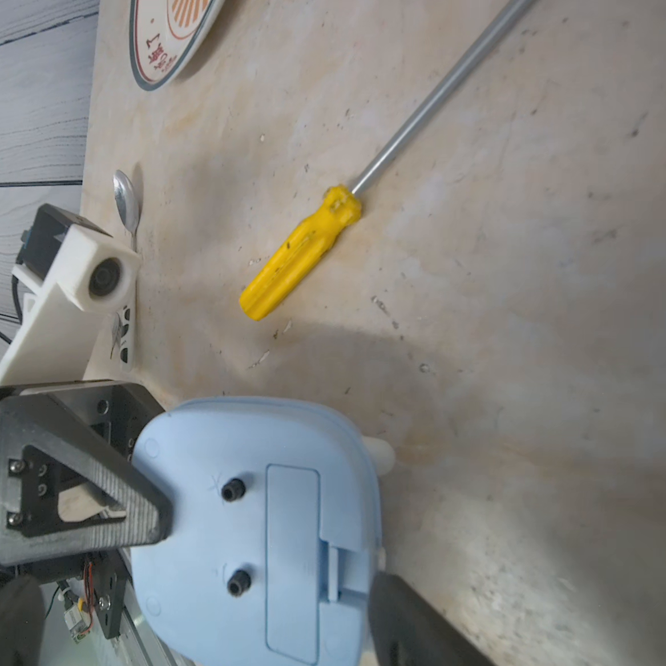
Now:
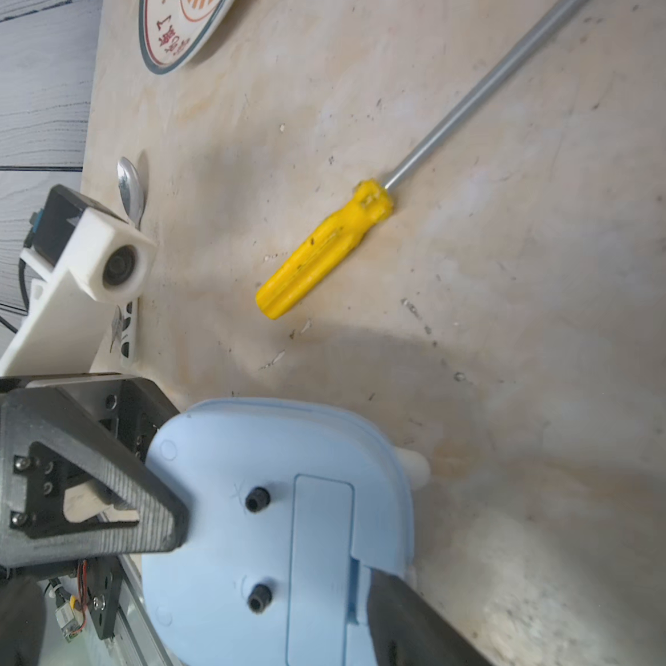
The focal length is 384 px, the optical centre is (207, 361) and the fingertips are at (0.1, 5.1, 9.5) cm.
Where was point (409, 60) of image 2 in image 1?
[373, 71]
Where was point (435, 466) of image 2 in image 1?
[403, 453]
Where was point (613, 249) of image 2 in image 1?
[553, 243]
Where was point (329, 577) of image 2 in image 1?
[301, 560]
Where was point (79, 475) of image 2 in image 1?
[72, 477]
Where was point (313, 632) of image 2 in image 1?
[289, 612]
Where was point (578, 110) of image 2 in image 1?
[519, 115]
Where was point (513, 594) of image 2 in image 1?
[476, 571]
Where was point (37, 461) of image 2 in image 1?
[31, 464]
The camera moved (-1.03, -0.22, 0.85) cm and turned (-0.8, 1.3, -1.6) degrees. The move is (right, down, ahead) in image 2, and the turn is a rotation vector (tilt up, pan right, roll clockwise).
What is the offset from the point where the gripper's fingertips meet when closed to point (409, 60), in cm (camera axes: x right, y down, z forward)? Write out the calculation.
Match in image 1: (373, 71)
Lens distortion: small
Without the rotation = (373, 71) rotated by (0.8, -1.3, 1.6) degrees = (373, 70)
Parallax in x = 373 - 409 = -36 px
Pixels from centre = 373 - 207 = 166 px
Depth = (focal length · move right - pixels from centre · move ahead) / parallax = (384 · (-1.03) - 166 · 0.85) / (-36) = (-395.52 - 141.1) / (-36) = -536.62 / (-36) = 14.9 cm
Right of the camera ≈ 7.9 cm
Down from the camera ≈ -11.0 cm
From the fingertips = (right, down, depth) - fingertips = (7.9, -11.0, 14.9) - (0.1, 5.1, 9.5) = (7.8, -16.1, 5.4) cm
Between the fingers? no
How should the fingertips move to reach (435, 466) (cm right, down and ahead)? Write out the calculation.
Match in image 1: (403, 453)
Lens distortion: small
Without the rotation = (403, 453) rotated by (0.8, -1.3, 1.6) degrees = (389, 452)
Parallax in x = 389 - 435 = -46 px
Pixels from centre = 389 - 207 = 182 px
Depth = (focal length · move right - pixels from centre · move ahead) / parallax = (384 · (-1.03) - 182 · 0.85) / (-46) = (-395.52 - 154.7) / (-46) = -550.22 / (-46) = 12.0 cm
Right of the camera ≈ 7.2 cm
Down from the camera ≈ 3.0 cm
From the fingertips = (right, down, depth) - fingertips = (7.2, 3.0, 12.0) - (0.1, 5.1, 9.5) = (7.1, -2.1, 2.5) cm
Between the fingers? no
